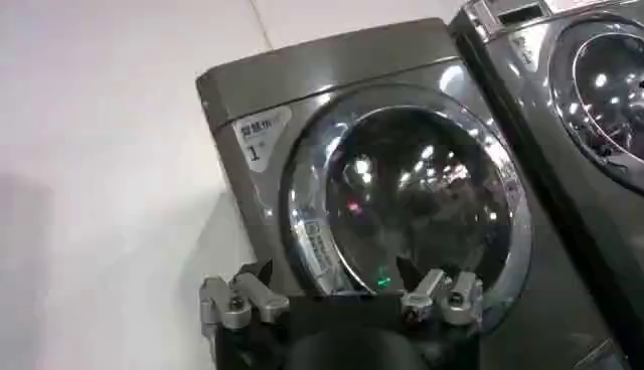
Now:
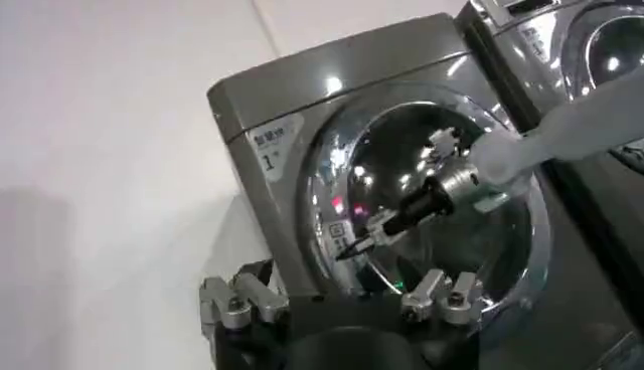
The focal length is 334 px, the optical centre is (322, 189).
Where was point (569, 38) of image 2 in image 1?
[557, 50]
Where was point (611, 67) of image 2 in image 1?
[598, 83]
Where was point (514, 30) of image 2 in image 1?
[505, 39]
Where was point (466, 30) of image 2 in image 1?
[458, 36]
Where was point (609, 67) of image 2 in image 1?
[596, 83]
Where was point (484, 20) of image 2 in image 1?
[476, 28]
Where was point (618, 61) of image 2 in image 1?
[605, 77]
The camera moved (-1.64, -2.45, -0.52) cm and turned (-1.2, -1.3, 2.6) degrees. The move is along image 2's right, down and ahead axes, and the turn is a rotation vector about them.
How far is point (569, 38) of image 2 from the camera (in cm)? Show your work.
Match in image 1: (557, 50)
Lens distortion: small
Without the rotation = (557, 50) rotated by (1.2, 1.3, -2.6) degrees = (564, 28)
Shift in y = 28 - 38 = -10 px
Pixels from centre = 28 - 189 = -161 px
Depth = (focal length * move down - pixels from centre * move ahead) / shift = (334 * (-2.45) - (-161) * (-0.52)) / (-10) = (-818.3 - 83.72) / (-10) = -902.02 / (-10) = 90.2 cm
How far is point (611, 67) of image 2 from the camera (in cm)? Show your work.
Match in image 1: (598, 83)
Lens distortion: small
Without the rotation = (598, 83) rotated by (1.2, 1.3, -2.6) degrees = (608, 60)
Shift in y = 60 - 67 = -7 px, too small to triangulate
Estimated depth ~ 92.0 cm
